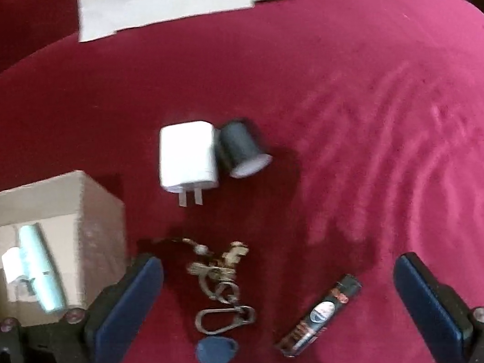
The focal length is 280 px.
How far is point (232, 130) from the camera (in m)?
0.206
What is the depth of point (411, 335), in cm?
18.5
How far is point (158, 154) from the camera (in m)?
0.233
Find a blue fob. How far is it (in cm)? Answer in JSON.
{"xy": [216, 352], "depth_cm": 17.4}
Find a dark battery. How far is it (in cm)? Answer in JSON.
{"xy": [320, 316], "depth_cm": 18.3}
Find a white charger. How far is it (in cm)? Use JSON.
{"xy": [187, 159], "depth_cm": 20.7}
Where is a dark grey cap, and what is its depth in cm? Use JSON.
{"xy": [242, 149], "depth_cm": 20.1}
